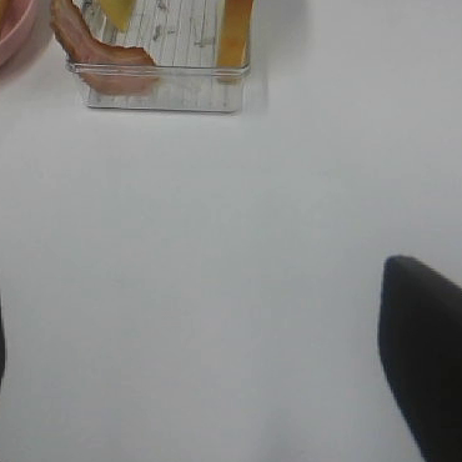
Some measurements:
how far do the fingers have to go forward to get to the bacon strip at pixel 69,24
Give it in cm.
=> 34.2cm
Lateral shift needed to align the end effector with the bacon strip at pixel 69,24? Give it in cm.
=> 7.2cm left
